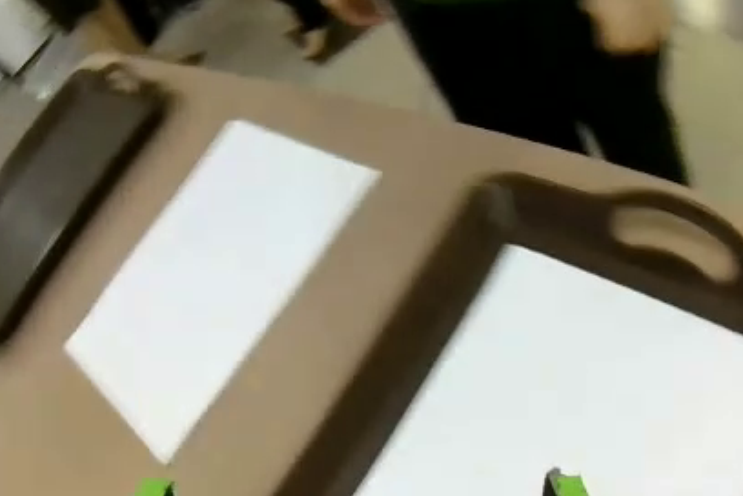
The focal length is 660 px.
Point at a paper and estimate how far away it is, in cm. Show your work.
Position in the image: (266, 199)
Edges: (115, 406), (306, 146)
Span in the image = √((306 - 115)² + (406 - 146)²) = 323 px
Real span ≈ 29.4 cm
Depth = focal length · real span / span in the image = 660 · 29.4 / 323 = 60.1 cm
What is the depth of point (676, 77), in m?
1.442
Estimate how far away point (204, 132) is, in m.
0.688
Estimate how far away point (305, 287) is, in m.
0.518
